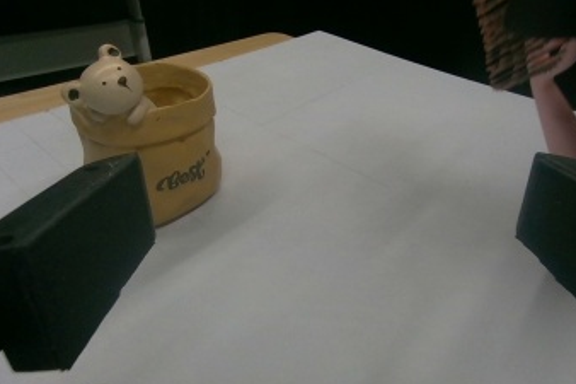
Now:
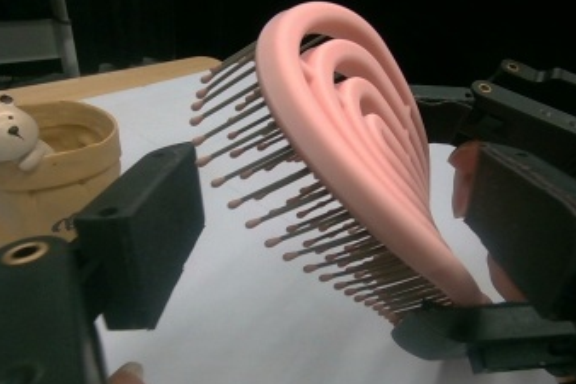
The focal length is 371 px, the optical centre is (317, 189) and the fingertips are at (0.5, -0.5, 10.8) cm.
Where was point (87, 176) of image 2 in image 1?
[186, 133]
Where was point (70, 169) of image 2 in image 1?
[171, 125]
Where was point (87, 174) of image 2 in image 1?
[186, 131]
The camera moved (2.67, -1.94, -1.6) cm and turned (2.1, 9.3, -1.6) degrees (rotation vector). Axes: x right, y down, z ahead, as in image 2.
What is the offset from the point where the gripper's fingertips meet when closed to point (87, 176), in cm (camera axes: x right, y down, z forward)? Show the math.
Same point in image 1: (186, 133)
Lens distortion: small
With the camera's turn undone = (186, 133) rotated by (-2.1, -9.3, 1.6) degrees = (116, 138)
Disparity in y = 138 - 176 = -38 px
Pixels from centre = 138 - 189 = -51 px
Depth = (focal length · move down - pixels from centre · move ahead) / disparity = (371 · (-1.94) - (-51) · (-1.6)) / (-38) = (-719.74 - 81.6) / (-38) = -801.34 / (-38) = 21.1 cm
Right of the camera = (x - centre x) · depth / focal length = (87 - 317) · 21.1 / 371 = -13.1 cm
Down from the camera = (y - centre y) · depth / focal length = (176 - 189) · 21.1 / 371 = -0.7 cm
Offset = (right, down, depth) - fingertips = (-13.1, -0.7, 21.1) - (0.5, -0.5, 10.8) = (-13.6, -0.2, 10.3) cm
If I closed now, would that point be between the fingertips? no
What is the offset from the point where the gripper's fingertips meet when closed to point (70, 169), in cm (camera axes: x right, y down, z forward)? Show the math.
Same point in image 1: (171, 125)
Lens distortion: small
With the camera's turn undone = (171, 125) rotated by (-2.1, -9.3, 1.6) degrees = (99, 129)
Disparity in y = 129 - 169 = -40 px
Pixels from centre = 129 - 189 = -60 px
Depth = (focal length · move down - pixels from centre · move ahead) / disparity = (371 · (-1.94) - (-60) · (-1.6)) / (-40) = (-719.74 - 96) / (-40) = -815.74 / (-40) = 20.4 cm
Right of the camera = (x - centre x) · depth / focal length = (70 - 317) · 20.4 / 371 = -13.6 cm
Down from the camera = (y - centre y) · depth / focal length = (169 - 189) · 20.4 / 371 = -1.1 cm
Offset = (right, down, depth) - fingertips = (-13.6, -1.1, 20.4) - (0.5, -0.5, 10.8) = (-14.1, -0.6, 9.6) cm
If I closed now, would that point be between the fingertips? no
